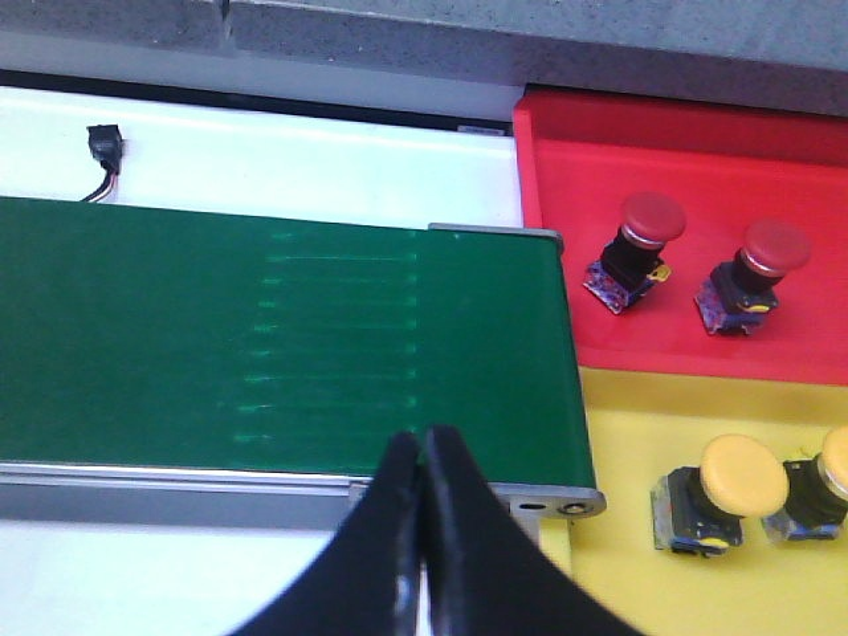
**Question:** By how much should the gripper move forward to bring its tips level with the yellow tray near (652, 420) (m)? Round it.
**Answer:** 0.24 m

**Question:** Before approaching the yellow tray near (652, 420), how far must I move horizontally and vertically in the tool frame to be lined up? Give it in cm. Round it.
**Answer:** Right 13 cm and down 13 cm

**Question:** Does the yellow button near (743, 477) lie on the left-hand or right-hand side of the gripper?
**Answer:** Right

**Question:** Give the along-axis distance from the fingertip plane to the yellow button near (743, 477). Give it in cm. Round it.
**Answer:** 15 cm

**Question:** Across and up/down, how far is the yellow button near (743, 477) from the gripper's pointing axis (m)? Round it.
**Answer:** Right 0.14 m and down 0.10 m

